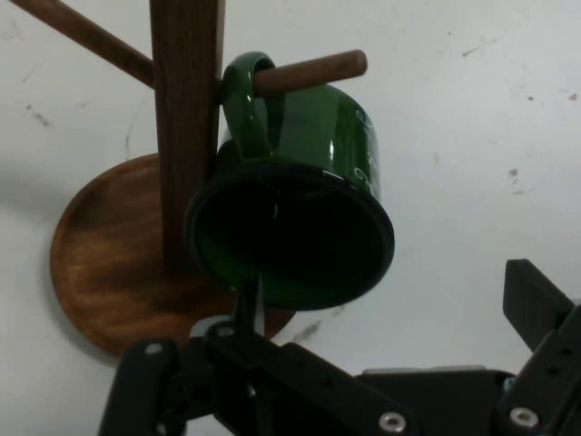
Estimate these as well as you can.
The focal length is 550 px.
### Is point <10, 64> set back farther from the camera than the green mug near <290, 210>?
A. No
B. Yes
B

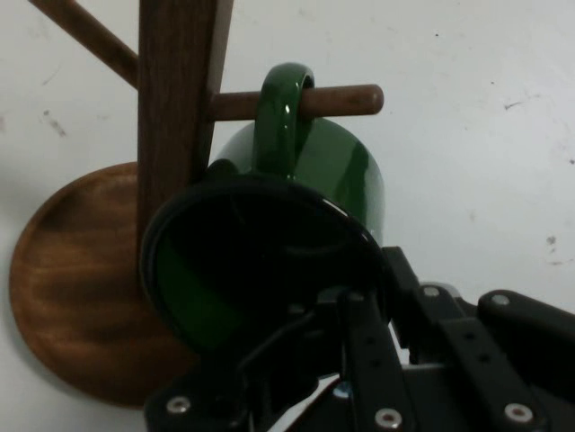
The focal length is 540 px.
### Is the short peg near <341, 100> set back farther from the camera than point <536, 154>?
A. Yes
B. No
B

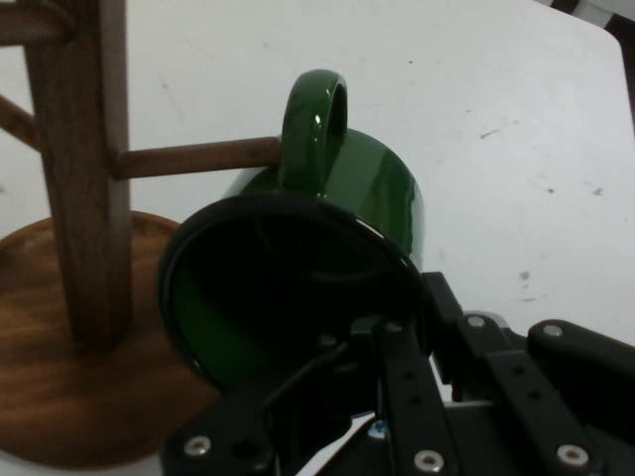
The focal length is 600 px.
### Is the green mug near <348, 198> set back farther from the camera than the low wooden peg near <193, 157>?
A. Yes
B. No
B

